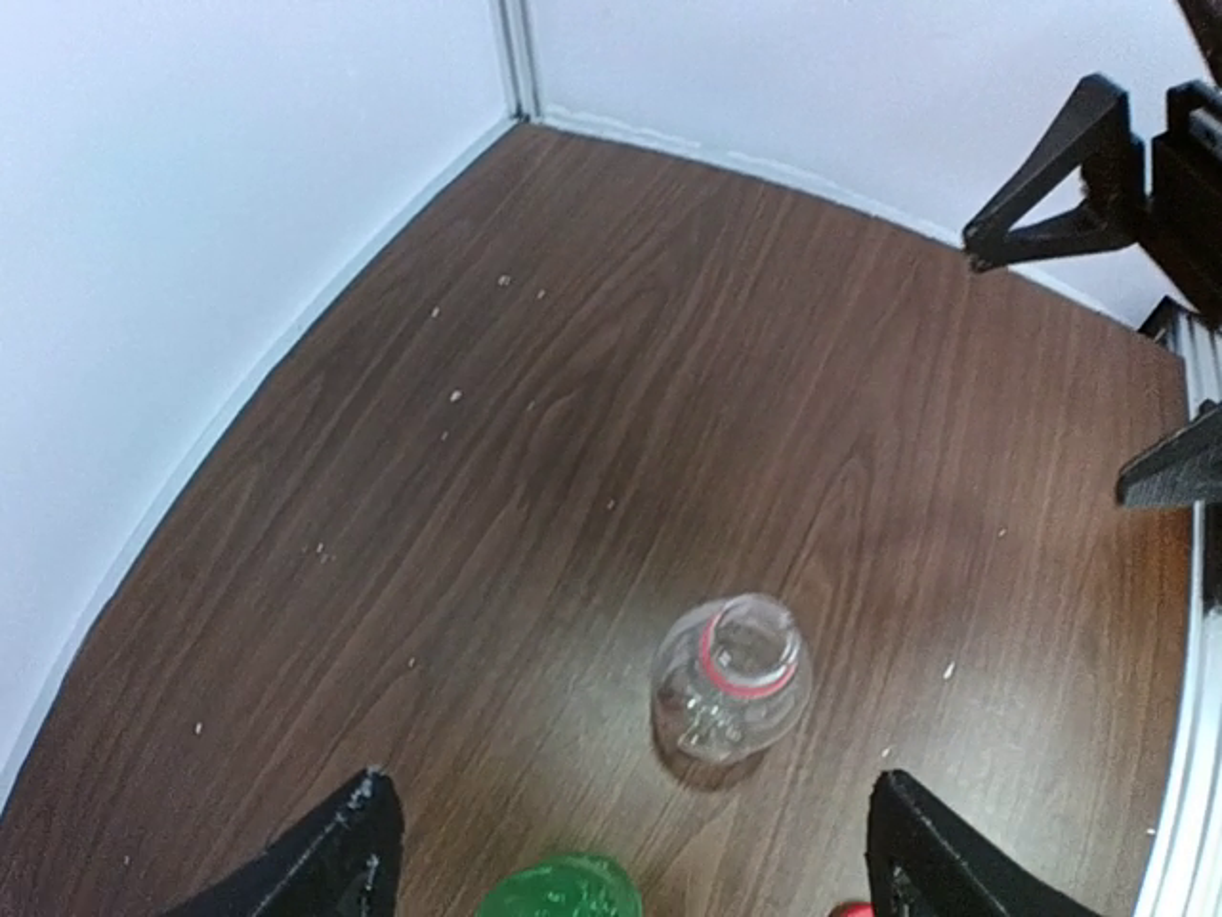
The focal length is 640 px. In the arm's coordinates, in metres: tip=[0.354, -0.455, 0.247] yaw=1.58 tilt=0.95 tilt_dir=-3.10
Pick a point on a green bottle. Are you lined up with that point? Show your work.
Green bottle: pixel (575, 883)
Going straight down, the gripper lands at: (656, 815)
Gap right in the image ≈ -0.027 m
Gap up in the image ≈ -0.026 m
Image right, in the arm's axes = (cos(yaw), sin(yaw)) = (cos(1.58), sin(1.58)) = (-0.009, 1.000)
Image up, in the arm's axes = (-sin(yaw), cos(yaw)) = (-1.000, -0.009)
Move = gap right · image right + gap up · image up = -0.027 · (-0.009, 1.000) + (-0.026) · (-1.000, -0.009) = (0.026, -0.027) m
Goal = tip + move = (0.354, -0.455) + (0.026, -0.027) = (0.380, -0.482) m
Distance to move = √(0.026² + (-0.027)²) = 0.037 m
Lined up (within 0.02 m)? 0.037 ≥ 0.02, so no
